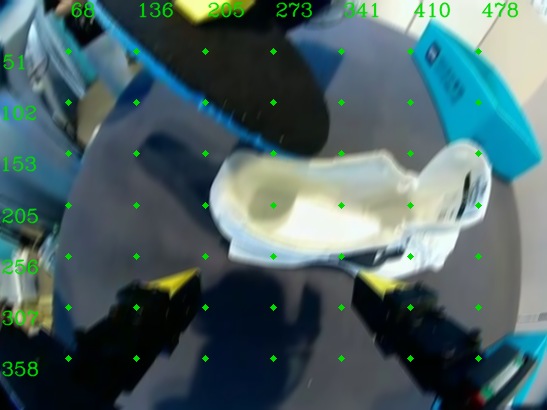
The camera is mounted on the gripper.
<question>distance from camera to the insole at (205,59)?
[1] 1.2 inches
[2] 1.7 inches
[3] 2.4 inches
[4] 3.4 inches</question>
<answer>[3]</answer>
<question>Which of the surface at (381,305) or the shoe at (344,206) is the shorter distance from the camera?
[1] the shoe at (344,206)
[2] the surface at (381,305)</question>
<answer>[2]</answer>
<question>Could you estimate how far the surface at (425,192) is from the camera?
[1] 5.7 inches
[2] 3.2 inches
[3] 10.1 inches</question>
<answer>[1]</answer>
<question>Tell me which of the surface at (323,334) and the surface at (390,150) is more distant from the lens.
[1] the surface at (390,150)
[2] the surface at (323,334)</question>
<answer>[1]</answer>
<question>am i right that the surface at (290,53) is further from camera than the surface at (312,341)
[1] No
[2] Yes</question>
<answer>[1]</answer>
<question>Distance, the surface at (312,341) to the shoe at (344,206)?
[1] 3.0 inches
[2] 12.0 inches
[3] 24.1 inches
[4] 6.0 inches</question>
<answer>[4]</answer>
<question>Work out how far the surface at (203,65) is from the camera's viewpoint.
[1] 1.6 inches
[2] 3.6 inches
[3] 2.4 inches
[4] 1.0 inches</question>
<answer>[3]</answer>
